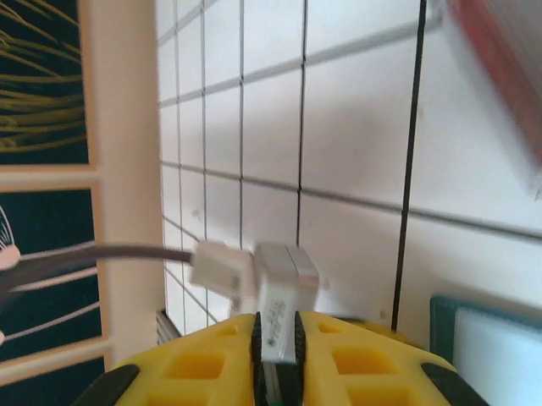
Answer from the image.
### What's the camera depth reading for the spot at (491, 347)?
About 16.1 centimeters from the camera.

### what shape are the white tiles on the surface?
square or rectangular

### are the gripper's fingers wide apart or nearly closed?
nearly closed

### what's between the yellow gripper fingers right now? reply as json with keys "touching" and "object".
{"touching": true, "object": "small white plug-like block"}

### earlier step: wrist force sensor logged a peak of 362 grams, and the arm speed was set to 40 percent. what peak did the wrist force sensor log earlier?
the wrist force sensor logged a peak of 362 grams.

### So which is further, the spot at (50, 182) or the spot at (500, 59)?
It's the spot at (50, 182).

